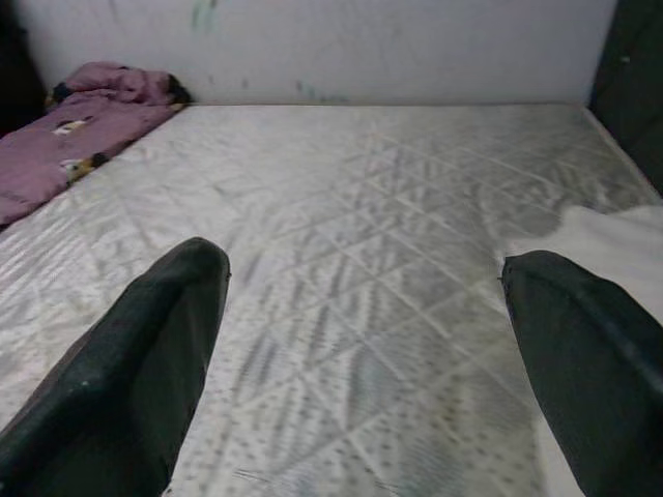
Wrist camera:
proximity winner the spot at pixel (122, 264) vs the spot at pixel (510, 130): spot at pixel (122, 264)
the spot at pixel (494, 148) depth from viewpoint (centimetres): 99.3
the spot at pixel (45, 303) range from camera (centimetres): 68.9
the spot at pixel (447, 128) vs the spot at pixel (279, 241) nearer: spot at pixel (279, 241)
the spot at pixel (258, 459) range from camera (centimetres): 45.5
distance the spot at pixel (494, 148) to the spot at pixel (279, 241) (centimetres): 57.4
distance between the spot at pixel (45, 303) and the spot at pixel (122, 264) (centimetres): 13.0
